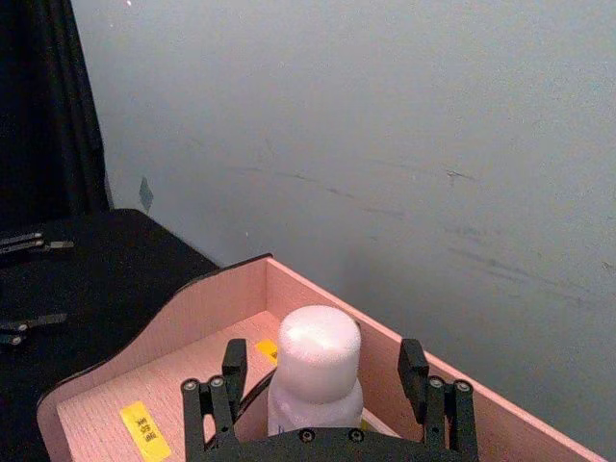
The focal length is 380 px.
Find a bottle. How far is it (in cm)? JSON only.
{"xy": [315, 389], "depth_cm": 15.1}
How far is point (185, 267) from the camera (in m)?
0.585
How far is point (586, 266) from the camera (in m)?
0.239
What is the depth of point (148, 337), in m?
0.276
